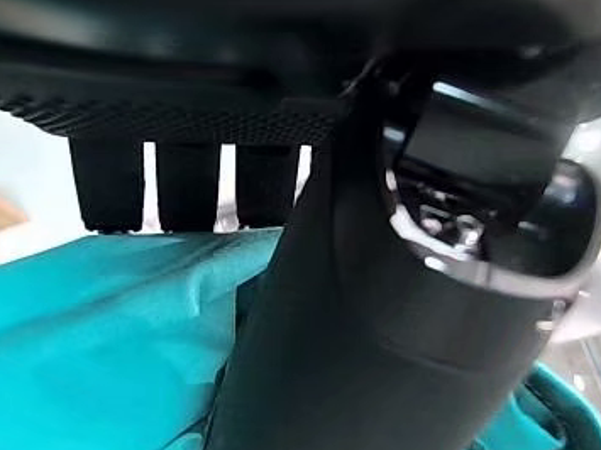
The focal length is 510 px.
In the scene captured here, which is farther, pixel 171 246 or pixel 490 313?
pixel 171 246

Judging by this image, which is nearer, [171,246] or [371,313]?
[371,313]

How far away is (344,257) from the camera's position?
6.2 centimetres

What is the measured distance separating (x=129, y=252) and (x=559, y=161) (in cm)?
8.0

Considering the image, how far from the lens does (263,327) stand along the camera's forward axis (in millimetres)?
73

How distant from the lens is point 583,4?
0.178 ft

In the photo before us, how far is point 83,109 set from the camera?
0.071 meters

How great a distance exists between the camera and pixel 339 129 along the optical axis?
0.064 m

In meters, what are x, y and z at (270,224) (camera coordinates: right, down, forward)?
(-0.008, 0.000, 0.127)

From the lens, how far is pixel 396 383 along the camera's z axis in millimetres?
64

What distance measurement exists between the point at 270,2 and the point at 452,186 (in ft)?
0.103

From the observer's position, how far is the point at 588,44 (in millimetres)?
61

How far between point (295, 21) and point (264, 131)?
1.03 inches

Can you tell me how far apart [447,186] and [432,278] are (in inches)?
0.55

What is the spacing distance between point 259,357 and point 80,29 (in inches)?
1.90

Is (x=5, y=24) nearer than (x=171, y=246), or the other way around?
(x=5, y=24)

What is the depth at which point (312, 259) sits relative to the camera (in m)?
0.065

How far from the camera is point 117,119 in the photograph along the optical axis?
7.4 centimetres

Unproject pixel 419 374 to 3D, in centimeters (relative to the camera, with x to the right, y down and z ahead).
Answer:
(1.4, 1.8, 6.3)

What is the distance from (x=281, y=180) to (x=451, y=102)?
0.063m

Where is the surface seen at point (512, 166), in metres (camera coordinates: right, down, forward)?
(0.024, -0.007, 0.064)
